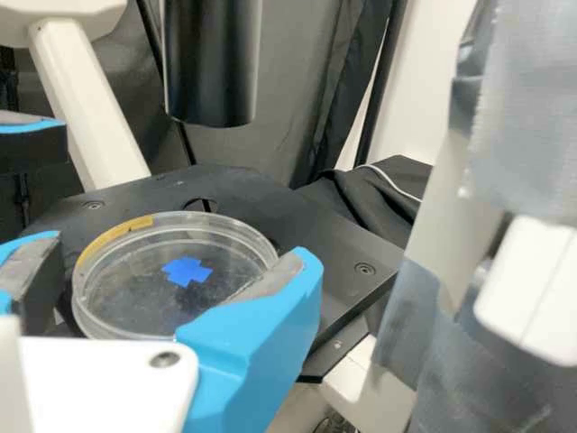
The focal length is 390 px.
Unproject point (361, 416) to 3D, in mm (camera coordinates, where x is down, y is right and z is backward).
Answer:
(86, 30, -171)

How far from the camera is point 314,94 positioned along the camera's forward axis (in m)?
1.023

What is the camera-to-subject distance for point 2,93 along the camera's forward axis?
71.1 centimetres

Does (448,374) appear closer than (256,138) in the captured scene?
Yes

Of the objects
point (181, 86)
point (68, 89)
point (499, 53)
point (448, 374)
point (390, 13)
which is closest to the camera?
point (499, 53)

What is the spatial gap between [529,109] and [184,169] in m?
0.289

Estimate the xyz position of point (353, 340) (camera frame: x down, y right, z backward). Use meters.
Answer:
(0.065, 0.032, -0.206)

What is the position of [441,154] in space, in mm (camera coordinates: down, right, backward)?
(-17, 41, -110)

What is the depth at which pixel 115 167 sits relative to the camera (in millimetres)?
306

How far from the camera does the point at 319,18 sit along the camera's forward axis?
3.070 ft

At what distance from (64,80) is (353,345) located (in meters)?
0.283

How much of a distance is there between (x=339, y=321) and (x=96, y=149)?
224mm

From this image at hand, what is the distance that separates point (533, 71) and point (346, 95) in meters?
1.008

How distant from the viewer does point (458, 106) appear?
0.101m

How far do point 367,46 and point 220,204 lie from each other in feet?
2.722

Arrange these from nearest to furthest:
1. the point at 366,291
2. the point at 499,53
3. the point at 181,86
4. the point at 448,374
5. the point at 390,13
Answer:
the point at 499,53 → the point at 448,374 → the point at 181,86 → the point at 366,291 → the point at 390,13

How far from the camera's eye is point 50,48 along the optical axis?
0.302 meters

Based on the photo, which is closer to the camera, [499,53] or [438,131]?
[499,53]

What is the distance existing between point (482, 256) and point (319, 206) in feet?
0.642

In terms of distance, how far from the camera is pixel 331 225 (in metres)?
0.280

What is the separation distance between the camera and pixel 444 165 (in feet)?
0.360

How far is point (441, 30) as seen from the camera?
2.860ft

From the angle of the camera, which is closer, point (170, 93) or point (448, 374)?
point (448, 374)
